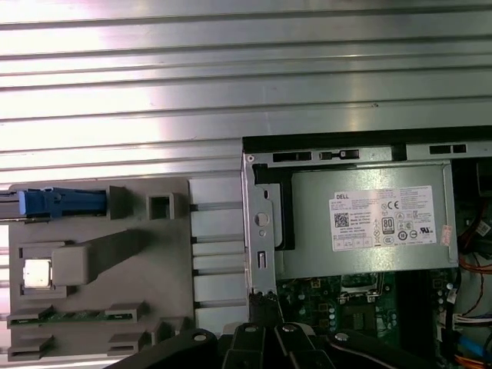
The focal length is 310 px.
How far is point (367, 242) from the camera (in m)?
0.220
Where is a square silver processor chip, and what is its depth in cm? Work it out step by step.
Pixel: (36, 269)
Edges: (37, 259), (37, 287)
Span in pixels = 287 - 259 = 28 px
True span ≈ 3.3 cm
Distance = focal length × true span / span in pixels = 310 × 3.3 / 28 = 36.5 cm
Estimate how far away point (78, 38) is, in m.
0.378
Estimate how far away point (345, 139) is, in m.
0.210
